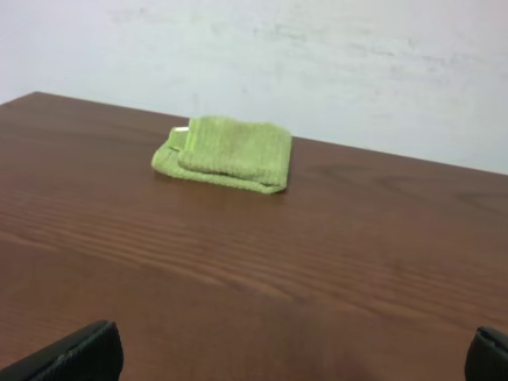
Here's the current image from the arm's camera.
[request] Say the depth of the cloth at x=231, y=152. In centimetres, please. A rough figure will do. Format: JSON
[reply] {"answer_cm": 48}
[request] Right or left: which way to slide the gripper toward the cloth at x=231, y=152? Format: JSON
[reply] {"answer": "left"}
